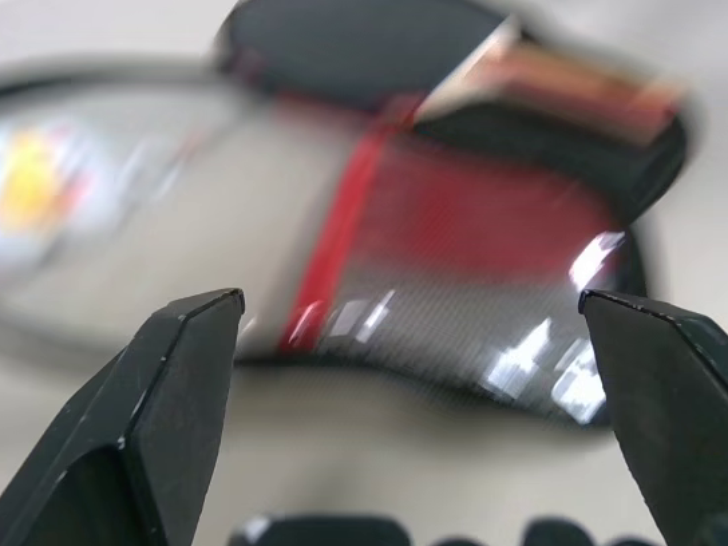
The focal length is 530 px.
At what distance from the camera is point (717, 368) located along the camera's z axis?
2.65 inches

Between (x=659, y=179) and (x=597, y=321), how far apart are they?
6.40 inches

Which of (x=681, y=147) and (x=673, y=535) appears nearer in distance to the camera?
(x=673, y=535)

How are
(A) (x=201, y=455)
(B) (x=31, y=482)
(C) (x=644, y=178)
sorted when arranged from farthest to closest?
(C) (x=644, y=178) > (A) (x=201, y=455) > (B) (x=31, y=482)

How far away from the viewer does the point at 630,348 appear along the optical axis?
86 mm

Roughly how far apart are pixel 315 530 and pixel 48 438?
0.033m

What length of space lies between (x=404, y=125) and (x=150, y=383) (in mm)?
205

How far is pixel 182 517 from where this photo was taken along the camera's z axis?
7.0 cm

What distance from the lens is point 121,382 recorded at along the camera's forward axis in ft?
0.217

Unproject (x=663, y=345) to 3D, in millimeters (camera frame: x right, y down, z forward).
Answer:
(44, 11, 77)

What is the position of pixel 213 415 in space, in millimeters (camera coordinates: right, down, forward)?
(-24, 22, 83)

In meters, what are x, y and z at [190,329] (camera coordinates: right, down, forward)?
(-0.025, 0.008, 0.076)

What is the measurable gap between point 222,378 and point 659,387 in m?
0.069

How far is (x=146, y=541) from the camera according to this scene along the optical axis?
0.065m

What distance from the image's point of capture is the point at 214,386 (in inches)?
3.32

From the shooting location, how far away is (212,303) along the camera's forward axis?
87 millimetres

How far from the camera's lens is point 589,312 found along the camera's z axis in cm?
10.3

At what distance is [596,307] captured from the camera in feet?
0.328

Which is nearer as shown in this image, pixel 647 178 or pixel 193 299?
pixel 193 299

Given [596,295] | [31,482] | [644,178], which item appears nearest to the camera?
[31,482]

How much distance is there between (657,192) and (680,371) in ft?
0.590

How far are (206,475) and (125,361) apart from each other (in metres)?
0.023
